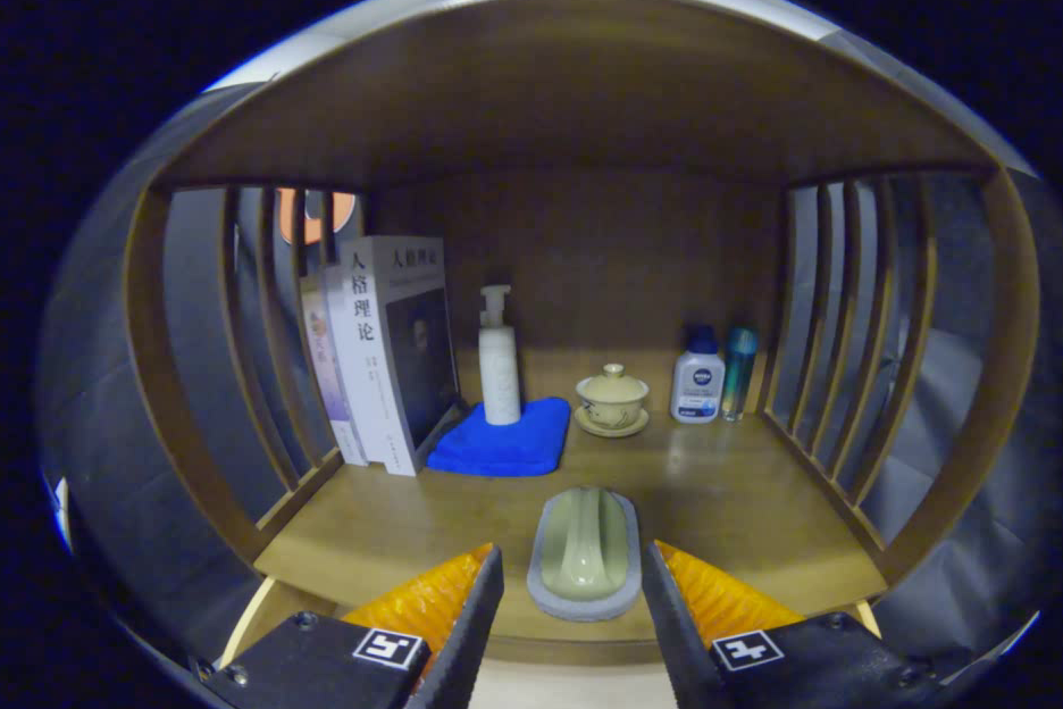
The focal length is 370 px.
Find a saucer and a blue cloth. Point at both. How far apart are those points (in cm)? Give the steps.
Saucer: at (588, 425), depth ≈ 42.9 cm
Blue cloth: at (512, 450), depth ≈ 36.9 cm
Difference across the image ≈ 8.3 cm
Depth difference = 42.9 - 36.9 = 6.0 cm
Total distance = √(difference across the image² + depth difference²) = √(8.3² + 6.0²) = 10.2 cm
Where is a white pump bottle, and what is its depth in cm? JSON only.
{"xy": [497, 336], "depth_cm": 40.6}
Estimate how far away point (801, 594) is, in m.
0.194
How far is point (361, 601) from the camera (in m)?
0.189
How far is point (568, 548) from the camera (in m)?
0.205
